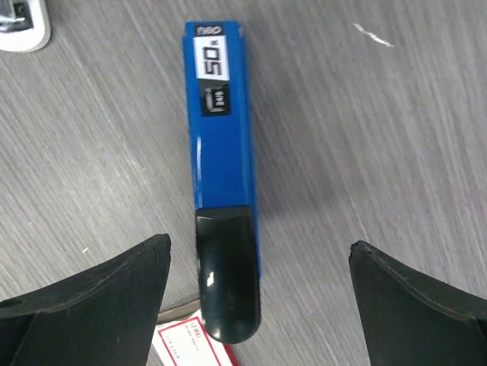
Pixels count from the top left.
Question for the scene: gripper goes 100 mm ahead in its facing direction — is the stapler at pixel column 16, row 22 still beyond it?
No.
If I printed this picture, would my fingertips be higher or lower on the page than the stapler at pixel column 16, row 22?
Lower.
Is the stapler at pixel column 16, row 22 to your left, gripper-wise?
Yes.
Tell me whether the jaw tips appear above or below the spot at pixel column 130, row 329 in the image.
Above.
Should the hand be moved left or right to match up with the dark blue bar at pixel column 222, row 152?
Left.
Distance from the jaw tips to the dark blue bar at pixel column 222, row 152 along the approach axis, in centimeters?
2.7 cm.
